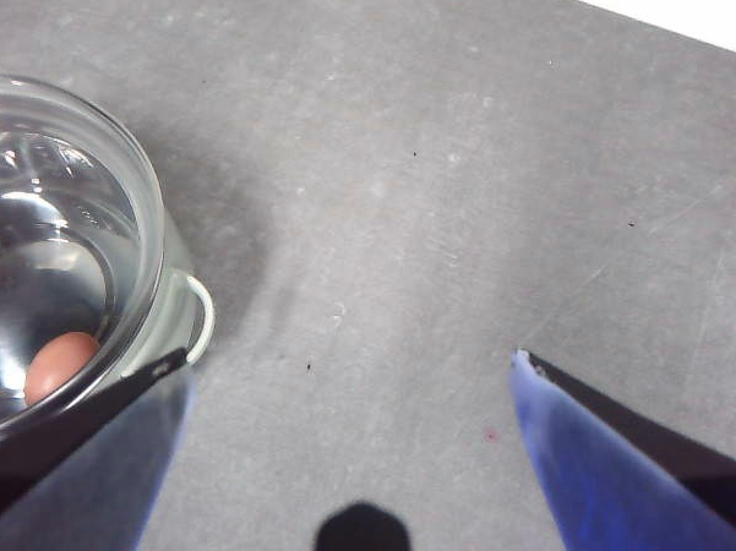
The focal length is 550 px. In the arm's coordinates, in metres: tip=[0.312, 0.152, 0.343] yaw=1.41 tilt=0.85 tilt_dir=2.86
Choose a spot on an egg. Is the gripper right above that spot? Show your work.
Egg: pixel (63, 358)
Spot straight below the gripper: (289, 480)
Offset right in the image: about -0.156 m
Offset up in the image: about 0.066 m
Image right, in the arm's axes = (cos(yaw), sin(yaw)) = (cos(1.41), sin(1.41)) = (0.160, 0.987)
Image up, in the arm's axes = (-sin(yaw), cos(yaw)) = (-0.987, 0.160)
Move = offset right * image right + offset up * image up = -0.156 * (0.160, 0.987) + 0.066 * (-0.987, 0.160) = (-0.090, -0.143) m
Target = tip + move = (0.312, 0.152) + (-0.090, -0.143) = (0.222, 0.009) m
Length of the move = sqrt((-0.090)^2 + (-0.143)^2) = 0.169 m
Lined up (within 0.02 m)? 0.169 >= 0.02, so no
